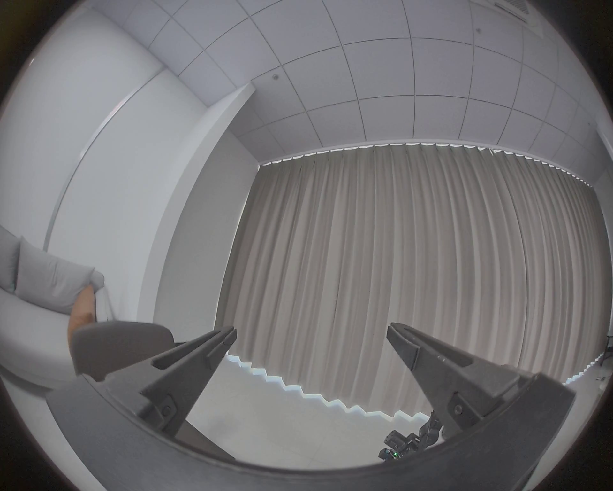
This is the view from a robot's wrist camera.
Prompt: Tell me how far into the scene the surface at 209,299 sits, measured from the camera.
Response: ~191.2 centimeters

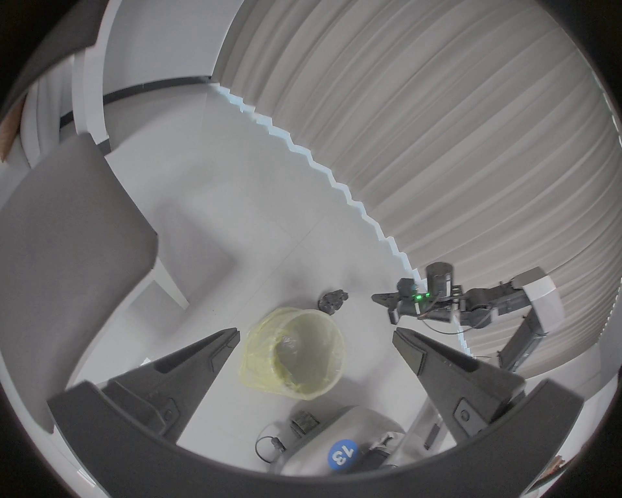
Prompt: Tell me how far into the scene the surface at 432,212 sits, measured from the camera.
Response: ~103.3 centimeters

